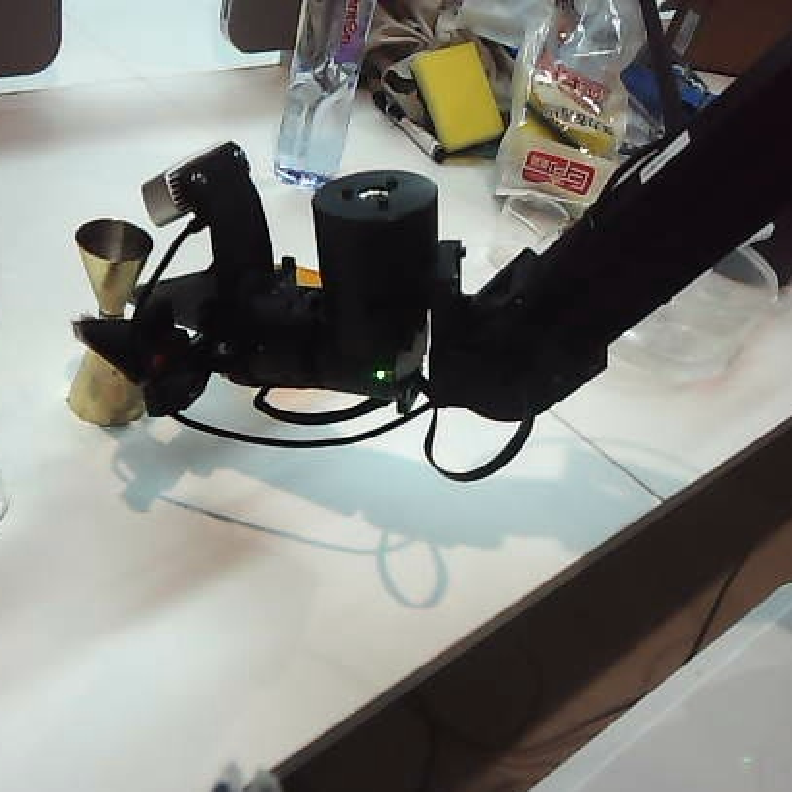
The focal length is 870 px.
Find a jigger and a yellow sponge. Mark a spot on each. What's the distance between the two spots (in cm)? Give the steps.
Jigger: pixel (114, 250), depth ≈ 50.9 cm
Yellow sponge: pixel (451, 76), depth ≈ 94.3 cm
Offset across the image ≈ 38.8 cm
Depth offset = 94.3 − 50.9 = 43.4 cm
Distance = √(offset across the image² + depth offset²) = √(38.8² + 43.4²) = 58.2 cm
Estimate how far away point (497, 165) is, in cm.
89.9
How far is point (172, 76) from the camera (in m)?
0.973
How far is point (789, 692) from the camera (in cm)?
54.3
